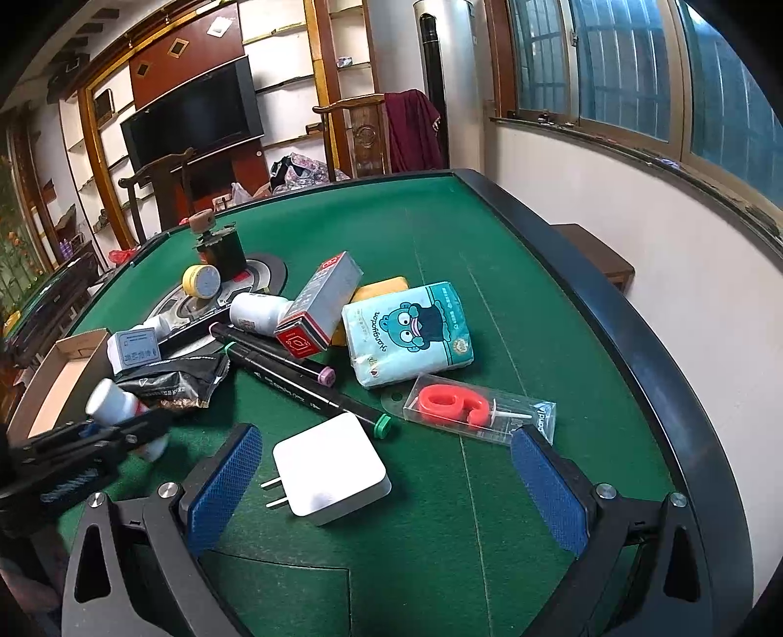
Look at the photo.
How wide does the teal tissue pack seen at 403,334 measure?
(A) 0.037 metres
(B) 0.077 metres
(B) 0.077 metres
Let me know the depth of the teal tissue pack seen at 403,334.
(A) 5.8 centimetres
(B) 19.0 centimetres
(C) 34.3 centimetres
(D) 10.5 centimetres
(B) 19.0 centimetres
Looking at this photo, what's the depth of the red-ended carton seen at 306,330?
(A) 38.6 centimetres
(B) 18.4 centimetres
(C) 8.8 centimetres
(B) 18.4 centimetres
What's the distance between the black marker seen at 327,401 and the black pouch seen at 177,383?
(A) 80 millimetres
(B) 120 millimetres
(B) 120 millimetres
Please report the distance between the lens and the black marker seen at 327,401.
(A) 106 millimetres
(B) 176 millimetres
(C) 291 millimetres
(B) 176 millimetres
